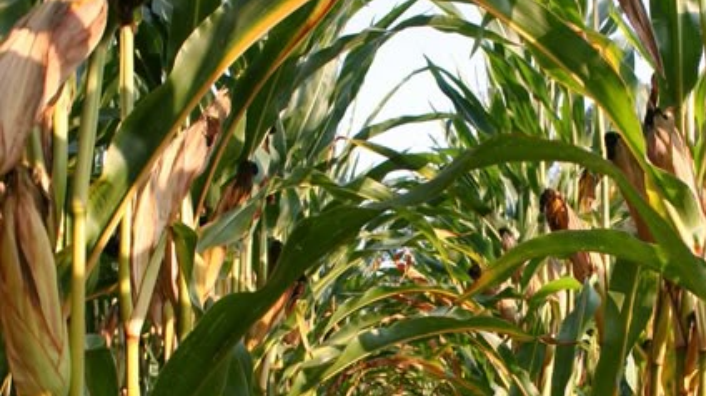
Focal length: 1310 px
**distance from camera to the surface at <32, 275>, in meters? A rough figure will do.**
1.26 meters

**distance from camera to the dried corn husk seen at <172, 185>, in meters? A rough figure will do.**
1.53 meters

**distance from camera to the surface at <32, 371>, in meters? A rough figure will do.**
1.28 meters

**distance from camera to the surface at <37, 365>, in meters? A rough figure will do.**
1.28 meters

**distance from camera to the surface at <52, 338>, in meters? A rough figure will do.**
1.28 meters

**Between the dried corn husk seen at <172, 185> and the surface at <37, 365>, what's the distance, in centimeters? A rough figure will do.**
34 centimeters

